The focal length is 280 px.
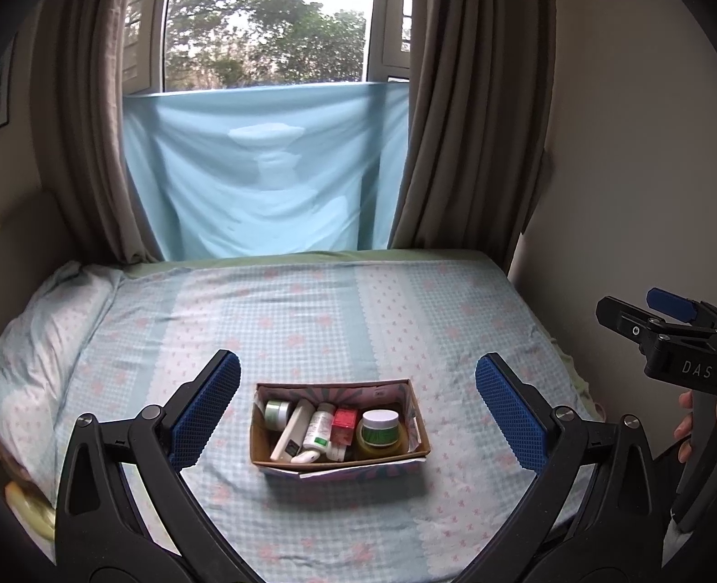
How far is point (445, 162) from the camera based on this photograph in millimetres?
888

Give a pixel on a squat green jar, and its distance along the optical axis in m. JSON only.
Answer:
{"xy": [380, 430], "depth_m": 0.492}

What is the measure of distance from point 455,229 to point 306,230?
644 millimetres

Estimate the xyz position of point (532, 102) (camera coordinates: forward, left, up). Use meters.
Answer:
(0.706, -0.648, 0.694)

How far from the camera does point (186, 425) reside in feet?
0.226

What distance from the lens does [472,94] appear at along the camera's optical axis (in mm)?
732

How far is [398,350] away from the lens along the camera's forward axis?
746mm

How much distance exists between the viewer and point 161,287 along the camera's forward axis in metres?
0.868

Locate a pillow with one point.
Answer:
(45,323)

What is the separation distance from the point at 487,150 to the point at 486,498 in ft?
3.570

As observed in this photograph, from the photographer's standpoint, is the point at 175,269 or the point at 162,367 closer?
the point at 162,367

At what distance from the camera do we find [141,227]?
97.3 cm

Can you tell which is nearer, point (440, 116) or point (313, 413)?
point (313, 413)

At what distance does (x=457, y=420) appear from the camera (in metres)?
0.574

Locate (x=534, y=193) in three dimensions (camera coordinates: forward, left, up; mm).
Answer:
(929, -722, 397)

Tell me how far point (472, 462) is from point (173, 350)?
0.834 metres

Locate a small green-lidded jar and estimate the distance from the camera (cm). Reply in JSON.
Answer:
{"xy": [277, 414], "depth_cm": 51.9}

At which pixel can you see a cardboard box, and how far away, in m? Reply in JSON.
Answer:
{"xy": [340, 455], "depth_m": 0.487}

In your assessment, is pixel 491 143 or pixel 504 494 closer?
pixel 504 494

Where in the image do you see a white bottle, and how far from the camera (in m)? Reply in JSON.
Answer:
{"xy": [319, 428], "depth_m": 0.520}

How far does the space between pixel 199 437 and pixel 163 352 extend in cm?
79.9

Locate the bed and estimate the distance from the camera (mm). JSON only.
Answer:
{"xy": [314, 314], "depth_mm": 830}

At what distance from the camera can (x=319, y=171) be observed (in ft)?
3.401
